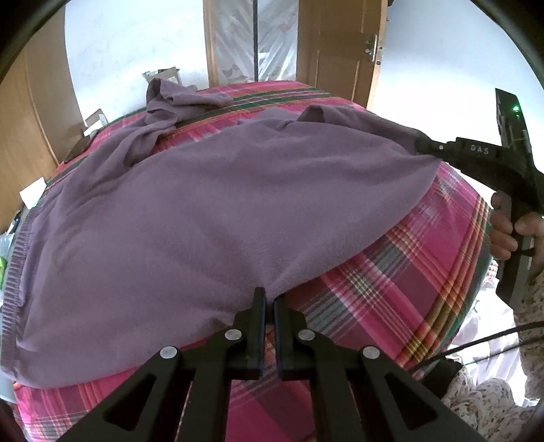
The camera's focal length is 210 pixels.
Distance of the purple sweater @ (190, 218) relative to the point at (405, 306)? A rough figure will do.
Estimated: 18 centimeters.
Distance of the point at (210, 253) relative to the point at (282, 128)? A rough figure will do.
Estimated: 16 centimeters.
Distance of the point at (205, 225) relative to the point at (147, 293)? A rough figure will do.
Estimated: 7 centimeters.
